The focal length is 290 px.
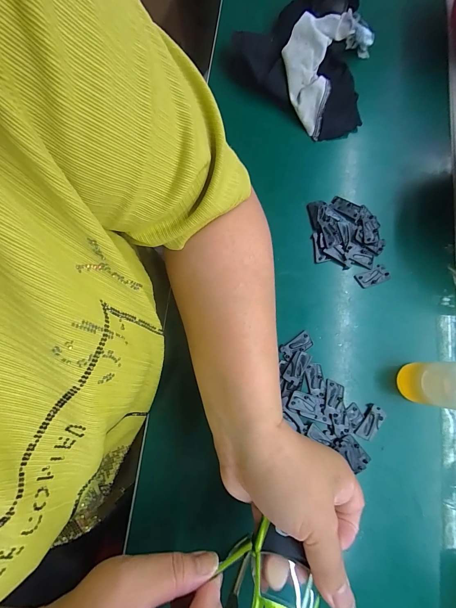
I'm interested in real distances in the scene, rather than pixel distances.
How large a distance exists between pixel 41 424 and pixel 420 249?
14.58 inches

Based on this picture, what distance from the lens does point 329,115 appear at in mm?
333

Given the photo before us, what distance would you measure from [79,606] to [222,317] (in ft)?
0.65

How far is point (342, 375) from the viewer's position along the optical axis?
0.28 meters

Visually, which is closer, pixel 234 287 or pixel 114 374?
pixel 114 374

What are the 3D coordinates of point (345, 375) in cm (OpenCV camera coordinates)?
(11.7, 7.1, 28.5)

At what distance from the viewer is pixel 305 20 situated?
0.31 meters

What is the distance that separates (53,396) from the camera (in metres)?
0.16

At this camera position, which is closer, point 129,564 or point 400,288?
point 129,564

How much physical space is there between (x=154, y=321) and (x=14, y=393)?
0.09m

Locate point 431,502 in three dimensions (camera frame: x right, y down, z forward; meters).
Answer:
(0.184, 0.180, 0.261)

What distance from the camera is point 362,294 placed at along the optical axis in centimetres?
30.3

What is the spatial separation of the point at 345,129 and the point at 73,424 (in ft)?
1.29

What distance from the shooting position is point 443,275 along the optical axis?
30.5cm

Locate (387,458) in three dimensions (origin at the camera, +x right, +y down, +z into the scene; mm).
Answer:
(149, 144, 269)

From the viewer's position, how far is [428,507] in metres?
0.26

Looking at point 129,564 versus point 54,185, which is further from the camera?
point 129,564

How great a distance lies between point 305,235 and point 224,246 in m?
0.13

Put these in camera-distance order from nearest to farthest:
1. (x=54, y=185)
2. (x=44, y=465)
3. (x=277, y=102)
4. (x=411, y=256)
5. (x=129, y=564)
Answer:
(x=54, y=185), (x=44, y=465), (x=129, y=564), (x=411, y=256), (x=277, y=102)

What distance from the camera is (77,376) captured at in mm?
152

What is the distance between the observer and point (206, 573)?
0.625 feet

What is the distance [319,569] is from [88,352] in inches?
7.67

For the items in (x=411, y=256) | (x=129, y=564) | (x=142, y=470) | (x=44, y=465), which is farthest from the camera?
(x=411, y=256)
